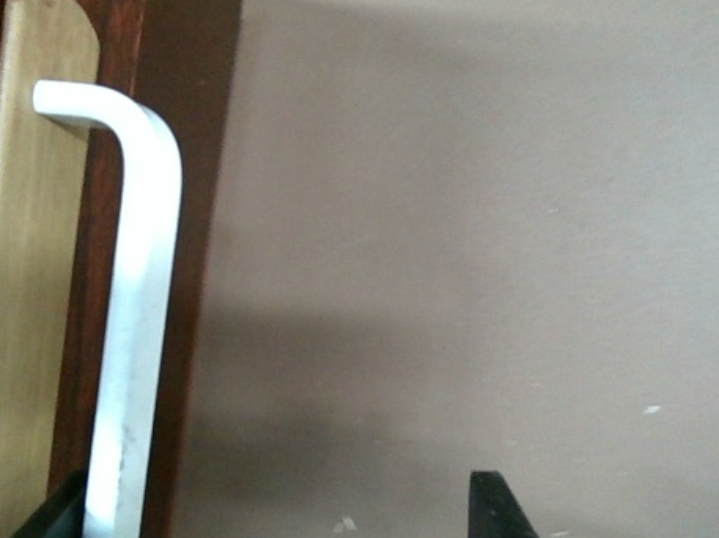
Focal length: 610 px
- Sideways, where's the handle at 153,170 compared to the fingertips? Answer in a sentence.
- The lateral offset of the handle at 153,170 from the gripper fingertips is 28mm left.
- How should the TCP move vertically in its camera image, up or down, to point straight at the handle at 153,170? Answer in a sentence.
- For the fingers to point right at the handle at 153,170, the wrist-cam view says move up.
